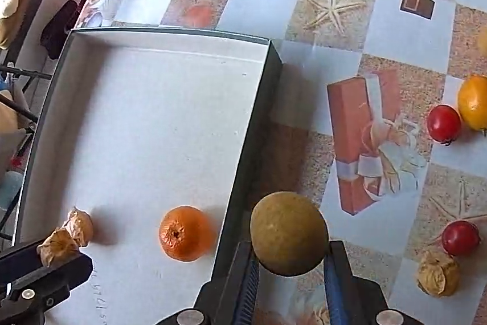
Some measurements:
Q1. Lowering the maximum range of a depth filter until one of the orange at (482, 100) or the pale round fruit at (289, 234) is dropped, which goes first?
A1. the orange

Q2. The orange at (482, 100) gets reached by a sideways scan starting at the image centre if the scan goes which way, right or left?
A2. right

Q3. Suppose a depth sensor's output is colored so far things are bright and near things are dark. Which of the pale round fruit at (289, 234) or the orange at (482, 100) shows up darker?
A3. the pale round fruit

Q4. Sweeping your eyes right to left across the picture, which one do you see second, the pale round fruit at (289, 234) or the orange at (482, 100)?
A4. the pale round fruit

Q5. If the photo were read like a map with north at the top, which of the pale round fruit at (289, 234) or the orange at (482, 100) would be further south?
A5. the pale round fruit

